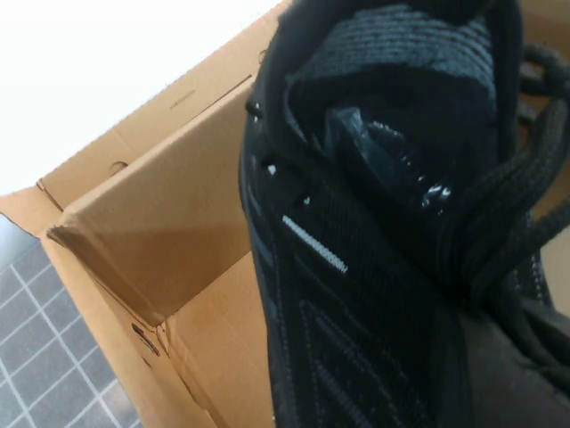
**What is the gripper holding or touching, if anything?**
No gripper fingers are visible, so it isn't clear whether it is holding or touching the dark laced item close to the camera.

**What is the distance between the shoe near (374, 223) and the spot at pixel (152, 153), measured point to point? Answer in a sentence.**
The segment joining the shoe near (374, 223) and the spot at pixel (152, 153) has a length of 10 inches.

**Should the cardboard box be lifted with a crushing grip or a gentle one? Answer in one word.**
Gentle

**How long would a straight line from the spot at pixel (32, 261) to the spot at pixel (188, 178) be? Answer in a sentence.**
In the real scene, the spot at pixel (32, 261) and the spot at pixel (188, 178) are separated by 10 inches, point to point.

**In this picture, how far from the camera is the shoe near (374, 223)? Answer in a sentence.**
The distance from the camera to the shoe near (374, 223) comes out to 5 inches.

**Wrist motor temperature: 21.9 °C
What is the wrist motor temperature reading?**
21.9 °C

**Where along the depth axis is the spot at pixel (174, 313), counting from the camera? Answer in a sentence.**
From the lens, the spot at pixel (174, 313) is about 16 inches away.

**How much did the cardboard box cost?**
Can't tell from the photo.

